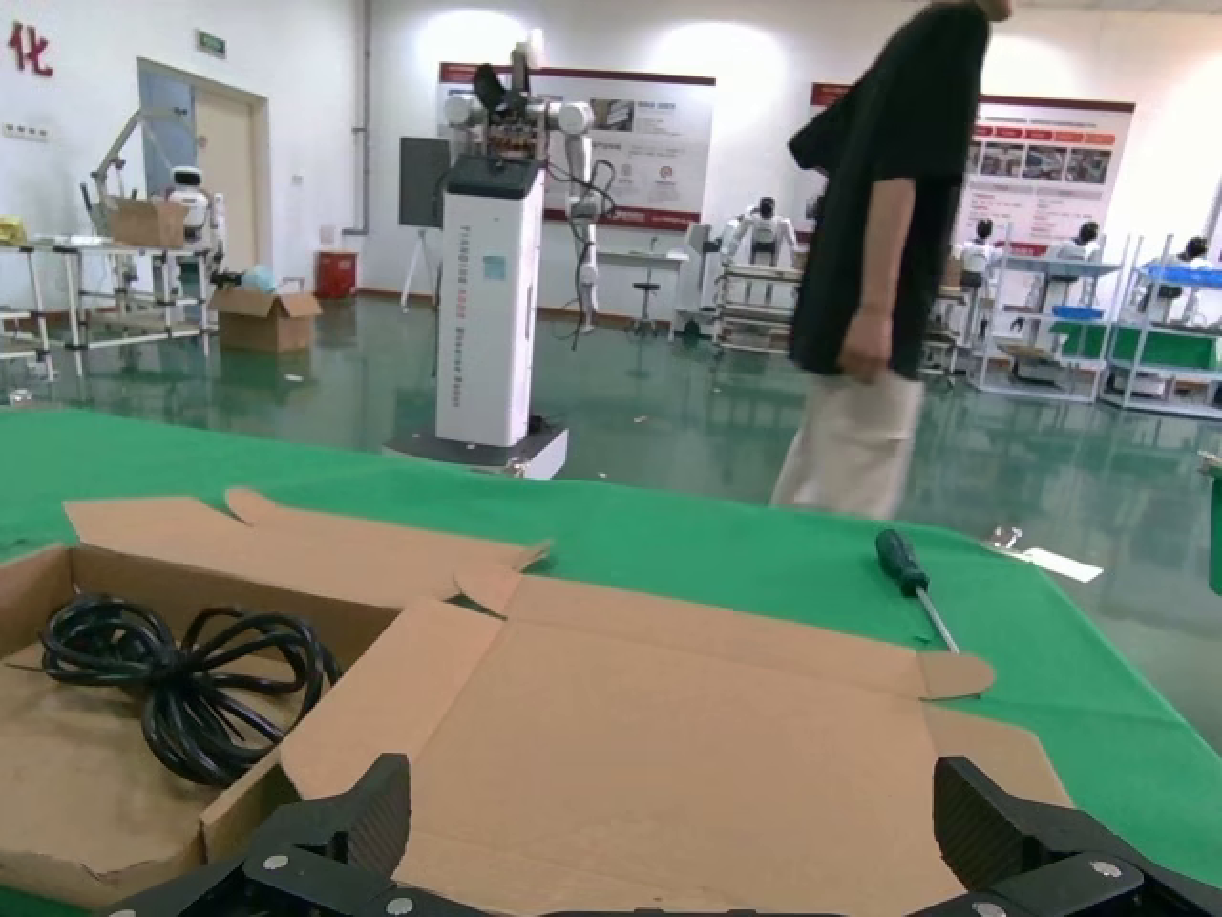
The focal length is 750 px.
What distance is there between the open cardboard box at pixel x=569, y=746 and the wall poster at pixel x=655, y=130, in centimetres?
Approx. 674.6 cm

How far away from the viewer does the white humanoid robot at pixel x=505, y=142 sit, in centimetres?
Approx. 256.4 cm

